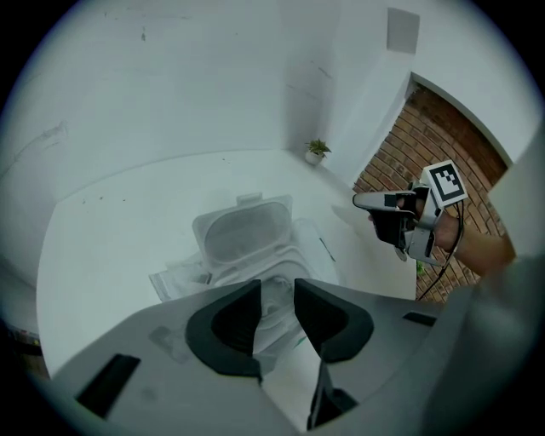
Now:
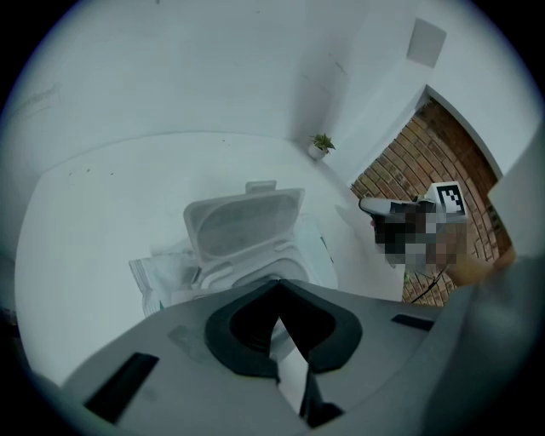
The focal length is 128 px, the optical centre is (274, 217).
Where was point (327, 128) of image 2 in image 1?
[321, 133]
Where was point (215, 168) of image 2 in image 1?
[218, 185]
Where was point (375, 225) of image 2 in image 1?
[374, 219]
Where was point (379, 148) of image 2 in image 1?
[376, 143]
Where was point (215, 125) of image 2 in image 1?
[214, 145]
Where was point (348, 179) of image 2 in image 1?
[350, 179]
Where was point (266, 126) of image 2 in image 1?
[262, 140]
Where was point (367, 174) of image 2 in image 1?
[368, 171]
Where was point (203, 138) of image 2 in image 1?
[204, 159]
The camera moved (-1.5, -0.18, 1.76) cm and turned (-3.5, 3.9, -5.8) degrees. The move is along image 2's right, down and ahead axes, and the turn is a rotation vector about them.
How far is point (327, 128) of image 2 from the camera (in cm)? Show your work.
Same point in image 1: (321, 133)
Lens distortion: too large to triangulate
Estimated depth: about 45.3 cm
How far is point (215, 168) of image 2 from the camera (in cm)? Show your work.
Same point in image 1: (218, 185)
Lens distortion: small
Corrected for the turn = (218, 185) rotated by (3.5, -3.9, 5.8) degrees = (210, 169)
Disparity in x = 210 - 215 = -5 px, too small to triangulate
Estimated depth: about 19.7 cm
